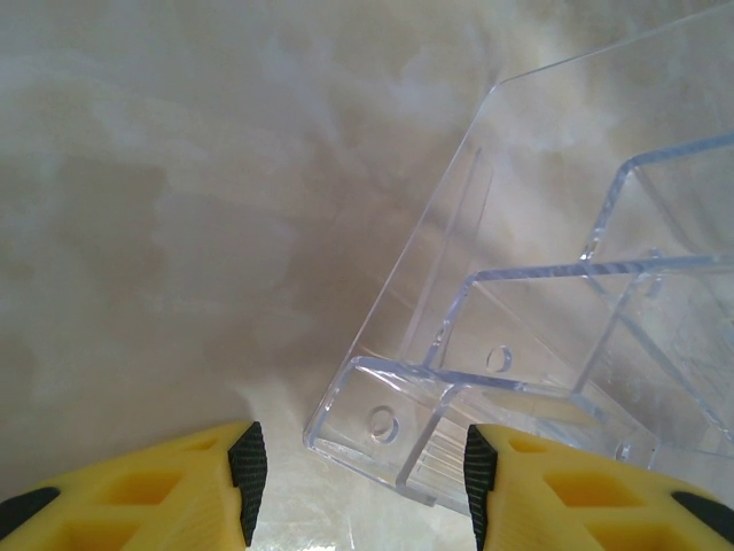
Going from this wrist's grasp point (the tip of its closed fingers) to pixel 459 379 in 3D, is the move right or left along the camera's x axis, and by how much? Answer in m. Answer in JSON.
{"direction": "right", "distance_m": 0.027}

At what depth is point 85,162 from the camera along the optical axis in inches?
2.90

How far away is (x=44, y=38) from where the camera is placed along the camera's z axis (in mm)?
69

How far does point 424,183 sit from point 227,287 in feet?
0.17

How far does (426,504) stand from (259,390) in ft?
0.20

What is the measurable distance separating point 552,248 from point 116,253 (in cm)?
11.8

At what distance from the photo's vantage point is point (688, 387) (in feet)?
0.65

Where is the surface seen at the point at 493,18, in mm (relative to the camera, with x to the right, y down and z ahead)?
(35, -68, 116)

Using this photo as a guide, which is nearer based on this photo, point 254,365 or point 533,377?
point 254,365

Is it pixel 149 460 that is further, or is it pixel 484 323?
pixel 484 323

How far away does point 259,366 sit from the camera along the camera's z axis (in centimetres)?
9.3

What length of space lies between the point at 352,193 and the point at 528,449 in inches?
2.43

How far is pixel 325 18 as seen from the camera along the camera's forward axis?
9.2cm

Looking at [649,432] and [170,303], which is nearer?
[170,303]

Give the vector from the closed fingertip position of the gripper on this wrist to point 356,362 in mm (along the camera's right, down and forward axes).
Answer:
(-2, -15, 12)

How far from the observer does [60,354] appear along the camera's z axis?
0.07m

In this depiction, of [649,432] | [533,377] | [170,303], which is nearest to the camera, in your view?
[170,303]

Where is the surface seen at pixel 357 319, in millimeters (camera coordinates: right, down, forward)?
(-1, 9, 104)

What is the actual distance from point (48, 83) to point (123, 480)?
0.06 meters

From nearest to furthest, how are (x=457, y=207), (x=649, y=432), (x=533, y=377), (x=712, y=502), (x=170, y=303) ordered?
(x=712, y=502), (x=170, y=303), (x=457, y=207), (x=533, y=377), (x=649, y=432)

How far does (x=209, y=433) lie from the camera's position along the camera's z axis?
8.3cm

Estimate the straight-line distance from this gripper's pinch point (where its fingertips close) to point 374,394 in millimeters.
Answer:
17

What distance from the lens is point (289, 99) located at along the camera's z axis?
0.09m

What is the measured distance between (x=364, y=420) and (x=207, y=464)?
46 millimetres

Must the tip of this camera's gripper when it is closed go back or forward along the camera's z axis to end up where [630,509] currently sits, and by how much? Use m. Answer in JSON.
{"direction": "back", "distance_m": 0.035}

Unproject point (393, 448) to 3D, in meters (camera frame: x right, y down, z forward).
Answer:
(0.009, 0.043, 0.114)

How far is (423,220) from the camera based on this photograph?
111 mm
